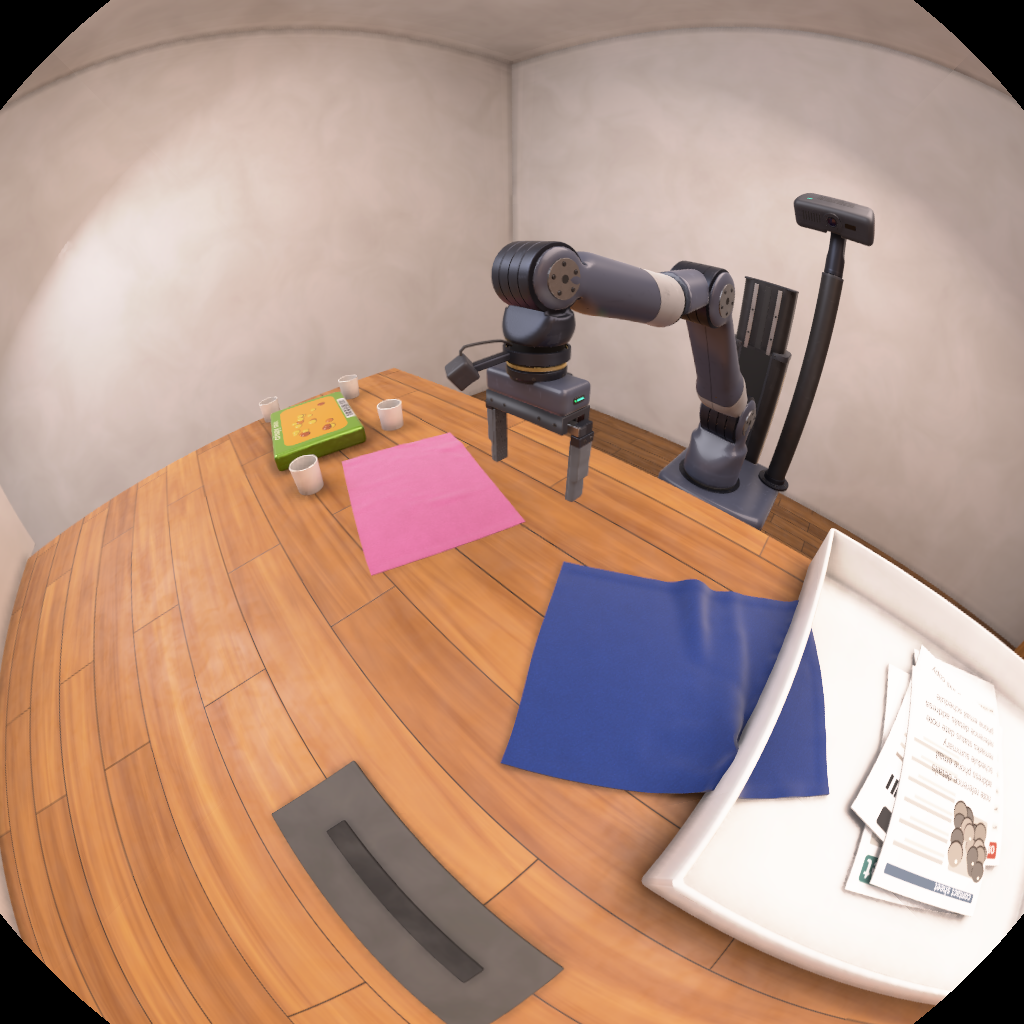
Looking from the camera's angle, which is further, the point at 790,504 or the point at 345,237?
the point at 790,504

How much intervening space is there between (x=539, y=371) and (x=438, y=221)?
7.868 ft

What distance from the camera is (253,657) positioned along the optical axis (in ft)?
1.384

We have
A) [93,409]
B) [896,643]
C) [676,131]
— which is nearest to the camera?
[896,643]

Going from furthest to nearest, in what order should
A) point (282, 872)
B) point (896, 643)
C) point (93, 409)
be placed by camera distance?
point (93, 409)
point (896, 643)
point (282, 872)

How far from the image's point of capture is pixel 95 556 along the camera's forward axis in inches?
21.21

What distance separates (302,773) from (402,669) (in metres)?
0.177

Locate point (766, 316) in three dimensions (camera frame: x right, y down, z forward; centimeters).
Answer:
(61.8, -47.4, 73.0)

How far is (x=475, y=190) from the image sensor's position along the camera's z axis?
200.3cm

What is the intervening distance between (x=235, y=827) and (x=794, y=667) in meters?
0.621

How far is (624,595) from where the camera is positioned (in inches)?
20.13

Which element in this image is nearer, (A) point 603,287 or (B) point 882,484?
(A) point 603,287

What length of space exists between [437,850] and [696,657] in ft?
1.200

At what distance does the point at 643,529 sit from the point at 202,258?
2.176 meters

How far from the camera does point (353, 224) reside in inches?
64.64

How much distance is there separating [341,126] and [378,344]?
55.28 inches

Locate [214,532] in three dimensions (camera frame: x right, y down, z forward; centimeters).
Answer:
(-58.2, 4.0, 61.3)

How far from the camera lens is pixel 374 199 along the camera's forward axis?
64.15 inches

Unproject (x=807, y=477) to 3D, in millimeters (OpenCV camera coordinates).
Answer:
(1670, -195, 1775)

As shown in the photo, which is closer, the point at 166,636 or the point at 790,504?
the point at 166,636

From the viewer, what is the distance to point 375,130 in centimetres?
135.2

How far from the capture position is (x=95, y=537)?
0.588m

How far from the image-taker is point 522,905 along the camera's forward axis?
0.225 metres
